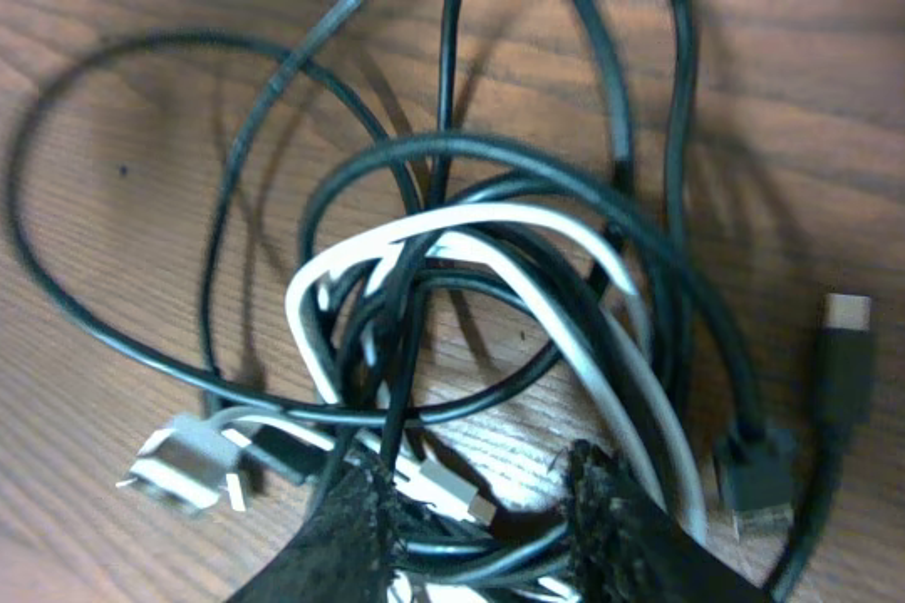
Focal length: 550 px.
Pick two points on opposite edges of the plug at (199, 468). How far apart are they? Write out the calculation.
True span ≈ 3.6 cm
Edges: (143, 446), (247, 488)
Span in the image = √((247 − 143)² + (488 − 446)²) = 112 px
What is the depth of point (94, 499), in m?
0.208
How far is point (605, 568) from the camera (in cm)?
7.4
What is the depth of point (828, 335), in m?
0.118
